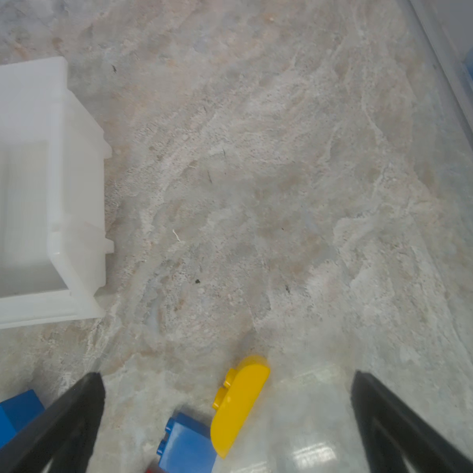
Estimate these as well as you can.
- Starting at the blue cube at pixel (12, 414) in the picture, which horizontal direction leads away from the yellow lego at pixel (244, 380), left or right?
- Left
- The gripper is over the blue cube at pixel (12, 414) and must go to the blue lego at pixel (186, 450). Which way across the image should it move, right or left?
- Right
